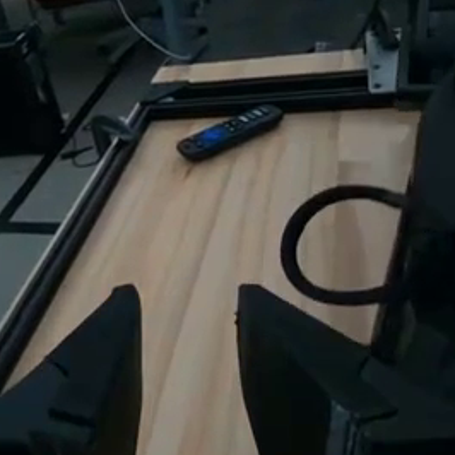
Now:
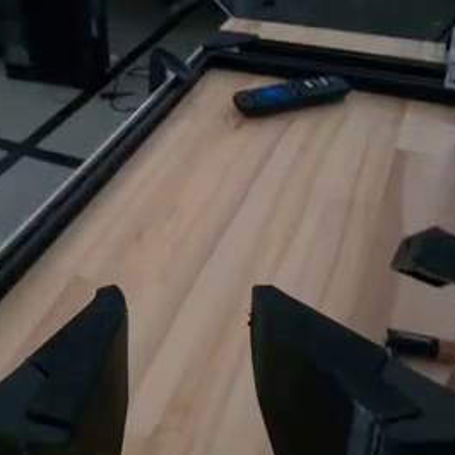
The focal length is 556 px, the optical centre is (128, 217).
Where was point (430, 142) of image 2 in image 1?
[368, 147]
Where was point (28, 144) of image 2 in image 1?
[1, 220]
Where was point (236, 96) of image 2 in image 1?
[180, 145]
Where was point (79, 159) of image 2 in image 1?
[55, 224]
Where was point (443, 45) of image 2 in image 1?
[360, 50]
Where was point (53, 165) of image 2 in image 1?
[31, 235]
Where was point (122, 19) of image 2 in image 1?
[66, 77]
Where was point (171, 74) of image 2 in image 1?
[114, 138]
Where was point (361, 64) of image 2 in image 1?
[289, 86]
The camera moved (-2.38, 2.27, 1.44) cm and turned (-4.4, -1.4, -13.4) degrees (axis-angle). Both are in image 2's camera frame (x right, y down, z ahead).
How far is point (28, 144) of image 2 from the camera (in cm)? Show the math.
Same point in image 1: (1, 220)
Lens distortion: small
With the camera's turn undone = (1, 220) rotated by (4.4, 1.4, 13.4) degrees = (22, 150)
Shift in x = 22 - 28 = -6 px, too small to triangulate
Depth by eye ~ 221.4 cm
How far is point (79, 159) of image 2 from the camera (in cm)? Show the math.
Same point in image 1: (55, 224)
Lens distortion: small
With the camera's turn undone = (55, 224) rotated by (4.4, 1.4, 13.4) degrees = (74, 166)
Shift in y = 166 - 159 = 7 px, too small to triangulate
Depth by eye ~ 210.4 cm
